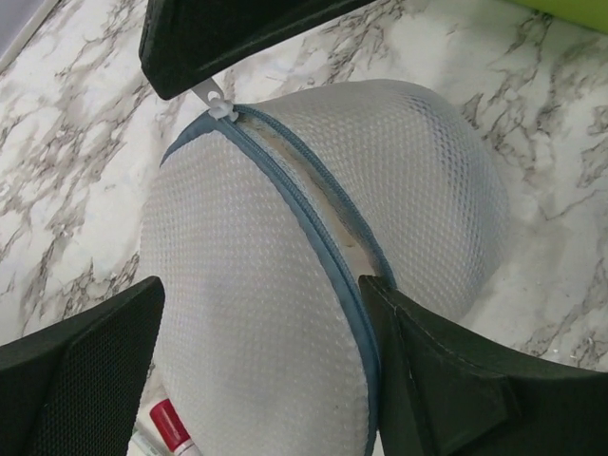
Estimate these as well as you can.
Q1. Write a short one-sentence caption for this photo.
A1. Dark gripper parts surround a white zippered pouch with blue trim.

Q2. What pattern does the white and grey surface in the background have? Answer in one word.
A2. Marbled

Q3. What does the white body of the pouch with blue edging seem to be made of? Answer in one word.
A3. Mesh

